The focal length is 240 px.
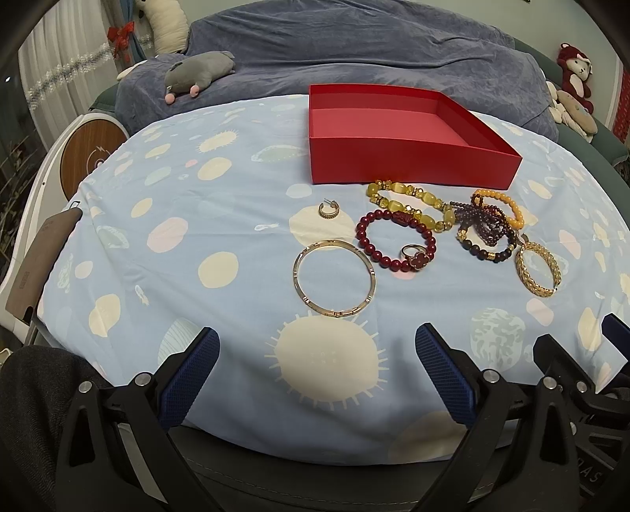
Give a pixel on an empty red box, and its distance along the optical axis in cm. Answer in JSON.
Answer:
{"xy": [410, 166], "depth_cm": 21.0}

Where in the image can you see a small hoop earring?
(329, 211)

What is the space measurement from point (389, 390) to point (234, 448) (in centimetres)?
9.9

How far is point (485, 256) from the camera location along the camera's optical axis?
0.163 m

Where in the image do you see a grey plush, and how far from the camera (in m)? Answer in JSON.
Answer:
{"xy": [197, 71], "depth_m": 0.754}

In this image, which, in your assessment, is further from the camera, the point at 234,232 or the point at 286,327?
the point at 234,232

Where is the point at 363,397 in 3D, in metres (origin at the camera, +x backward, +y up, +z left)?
(-0.116, -0.078, -0.027)

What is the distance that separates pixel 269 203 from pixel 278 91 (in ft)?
2.702

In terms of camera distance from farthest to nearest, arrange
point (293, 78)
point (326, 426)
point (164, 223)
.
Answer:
1. point (293, 78)
2. point (164, 223)
3. point (326, 426)

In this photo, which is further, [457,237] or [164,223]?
[164,223]

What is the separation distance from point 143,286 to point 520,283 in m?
0.314

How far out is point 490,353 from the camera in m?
0.120

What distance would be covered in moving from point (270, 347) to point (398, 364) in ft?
0.252

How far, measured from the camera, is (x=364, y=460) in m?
0.094

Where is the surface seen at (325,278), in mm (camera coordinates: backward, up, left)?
(-166, -15, -7)

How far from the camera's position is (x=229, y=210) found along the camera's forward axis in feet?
0.707

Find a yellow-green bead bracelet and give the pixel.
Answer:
(410,205)

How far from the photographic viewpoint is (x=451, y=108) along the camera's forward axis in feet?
0.997

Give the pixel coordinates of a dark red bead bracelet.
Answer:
(364, 236)

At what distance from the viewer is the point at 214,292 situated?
16.3cm

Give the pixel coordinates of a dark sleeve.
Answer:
[36, 414]

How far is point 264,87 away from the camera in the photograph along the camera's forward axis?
78.3 cm

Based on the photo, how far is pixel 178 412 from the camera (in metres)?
0.063
